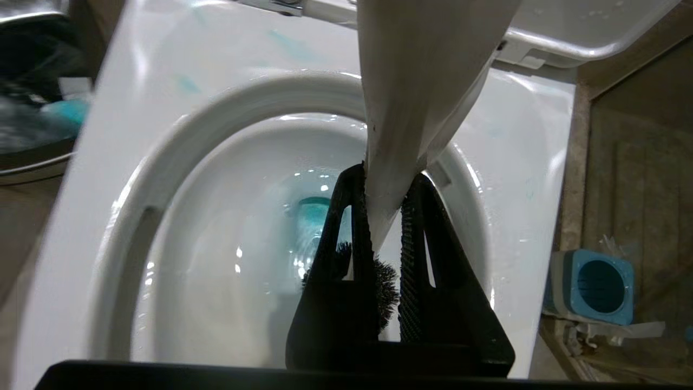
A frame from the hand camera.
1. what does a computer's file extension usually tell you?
the type of file it is
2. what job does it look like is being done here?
scrubbing a toilet bowl with a brush
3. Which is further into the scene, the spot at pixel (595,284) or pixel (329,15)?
the spot at pixel (595,284)
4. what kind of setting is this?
it looks like a bathroom, with the camera looking down at a white toilet.
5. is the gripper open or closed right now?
closed around a white handle
